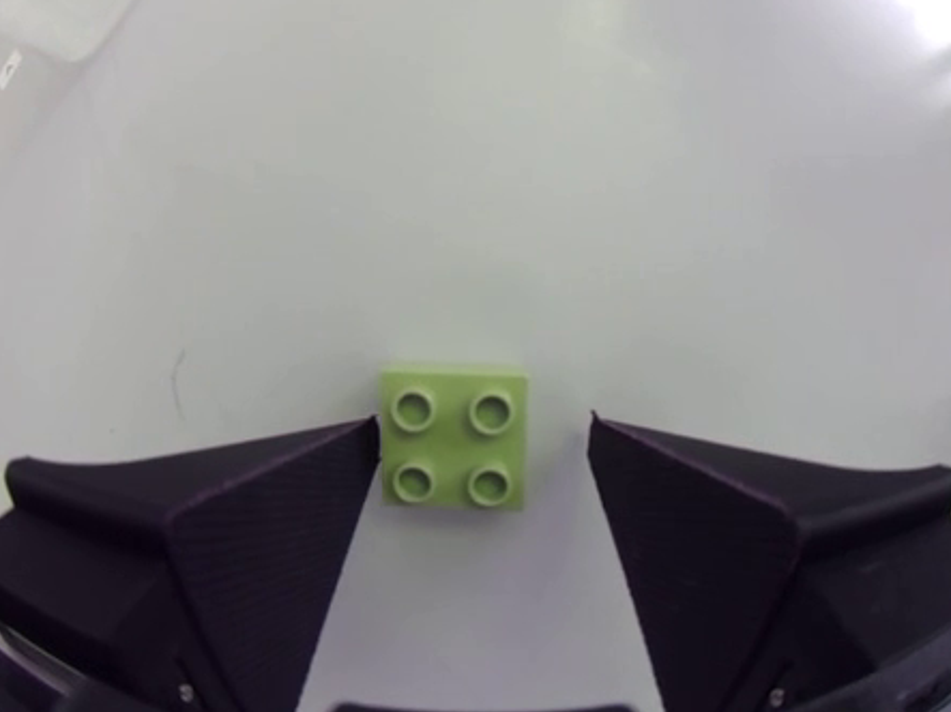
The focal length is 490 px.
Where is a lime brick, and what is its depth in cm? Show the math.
Position in the image: (456, 445)
Endpoints: (381, 435), (527, 439)
Apparent size = √((527 - 381)² + (439 - 435)²) = 146 px
True size ≈ 3.2 cm
Depth = focal length · true size / apparent size = 490 · 3.2 / 146 = 10.7 cm
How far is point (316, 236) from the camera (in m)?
0.121
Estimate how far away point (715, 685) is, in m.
0.048
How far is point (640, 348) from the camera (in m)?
0.120
